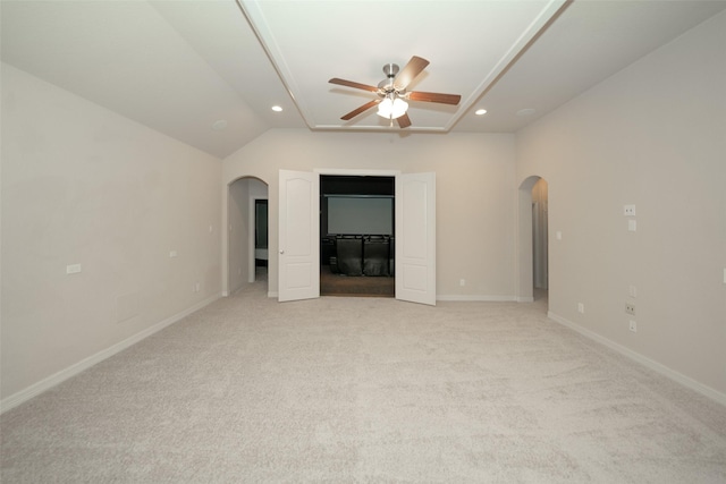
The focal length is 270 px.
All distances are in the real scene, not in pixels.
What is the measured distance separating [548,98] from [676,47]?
1.23 m

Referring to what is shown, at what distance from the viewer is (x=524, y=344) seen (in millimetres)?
3062

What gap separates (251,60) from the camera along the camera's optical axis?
281cm

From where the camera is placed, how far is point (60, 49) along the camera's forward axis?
2.05m

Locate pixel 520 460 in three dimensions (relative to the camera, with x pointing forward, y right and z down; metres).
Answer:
(1.53, 0.89, 1.24)

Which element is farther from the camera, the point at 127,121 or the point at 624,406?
the point at 127,121

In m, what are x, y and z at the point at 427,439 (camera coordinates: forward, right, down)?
(1.68, 0.40, 1.23)

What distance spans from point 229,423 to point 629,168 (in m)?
4.26

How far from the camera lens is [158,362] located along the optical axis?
263 cm

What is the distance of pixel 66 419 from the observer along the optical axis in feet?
6.01

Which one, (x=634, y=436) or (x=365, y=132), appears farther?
(x=365, y=132)

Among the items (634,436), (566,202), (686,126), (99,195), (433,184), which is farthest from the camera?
(433,184)

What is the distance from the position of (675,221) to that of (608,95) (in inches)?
61.8

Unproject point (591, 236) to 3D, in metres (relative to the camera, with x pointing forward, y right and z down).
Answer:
(3.28, 2.78, -0.07)

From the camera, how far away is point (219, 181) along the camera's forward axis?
16.2ft

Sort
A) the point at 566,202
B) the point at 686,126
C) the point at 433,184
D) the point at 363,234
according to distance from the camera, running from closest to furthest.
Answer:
the point at 686,126
the point at 566,202
the point at 433,184
the point at 363,234

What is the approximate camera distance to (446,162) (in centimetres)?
496

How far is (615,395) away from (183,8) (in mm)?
4563

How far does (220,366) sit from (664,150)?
14.9 ft

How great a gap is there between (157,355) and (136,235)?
1409 millimetres

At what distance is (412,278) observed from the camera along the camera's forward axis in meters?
4.76

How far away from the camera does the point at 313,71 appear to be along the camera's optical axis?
9.80 feet

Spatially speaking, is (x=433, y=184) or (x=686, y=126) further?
(x=433, y=184)
